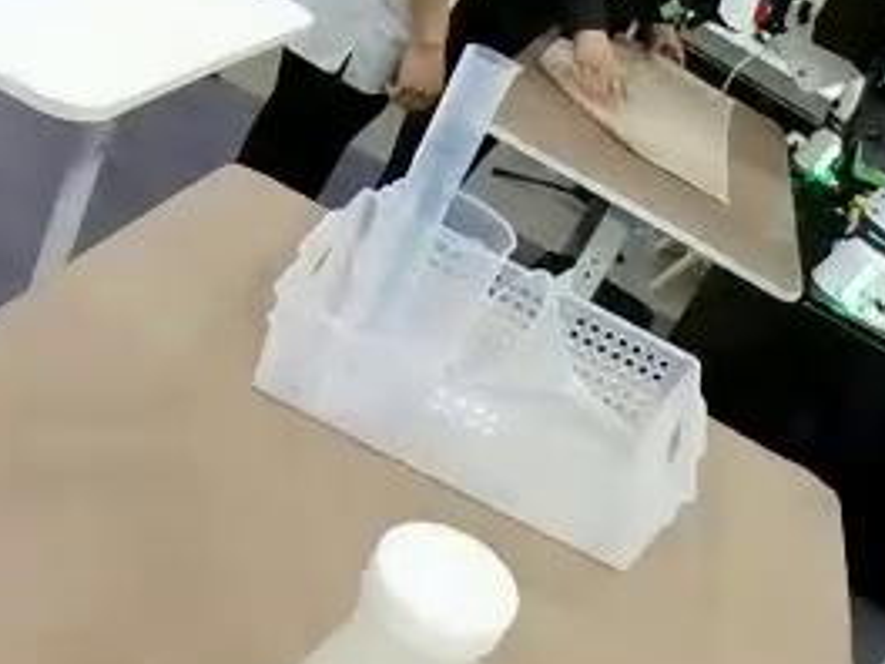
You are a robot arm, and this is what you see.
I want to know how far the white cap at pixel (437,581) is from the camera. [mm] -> 393 millimeters
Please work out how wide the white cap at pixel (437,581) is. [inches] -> 2.0 inches
